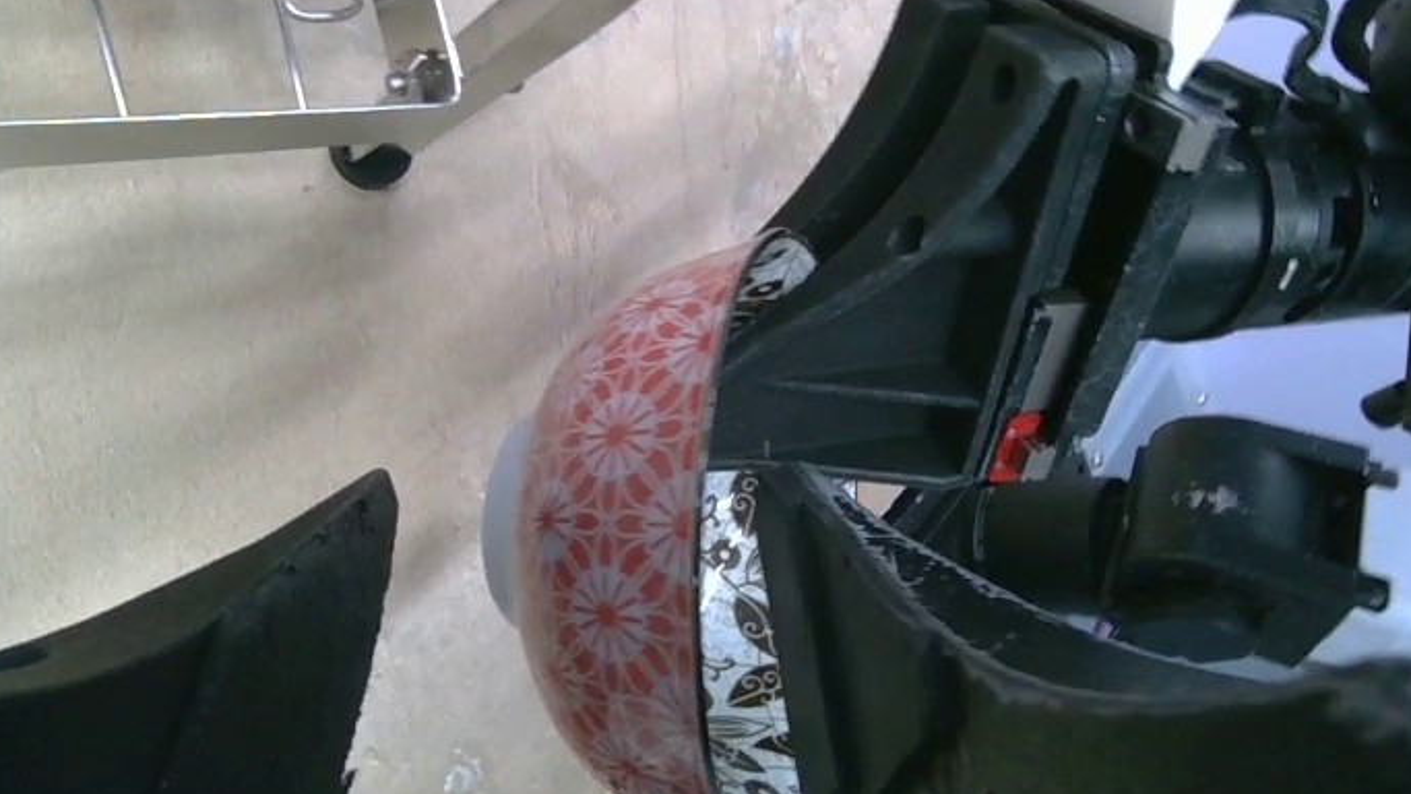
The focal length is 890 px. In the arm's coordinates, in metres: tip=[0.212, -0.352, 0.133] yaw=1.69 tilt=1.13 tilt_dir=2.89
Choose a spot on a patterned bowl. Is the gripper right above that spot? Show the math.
Patterned bowl: at (622, 557)
Where the gripper would land: (592, 483)
Gap right in the image ~ -0.010 m, after correcting for the viewing angle (in raw pixels, the point is right of the landing spot)
Gap up in the image ~ -0.010 m
Image right, in the arm's axes = (cos(yaw), sin(yaw)) = (cos(1.69), sin(1.69)) = (-0.119, 0.993)
Image up, in the arm's axes = (-sin(yaw), cos(yaw)) = (-0.993, -0.119)
Move = gap right * image right + gap up * image up = -0.010 * (-0.119, 0.993) + (-0.010) * (-0.993, -0.119) = (0.011, -0.009) m
New position = tip + move = (0.212, -0.352) + (0.011, -0.009) = (0.223, -0.361) m
Length of the move = sqrt(0.011**2 + (-0.009)**2) = 0.014 m
Lined up (within 0.02 m)? 0.014 < 0.02, so yes
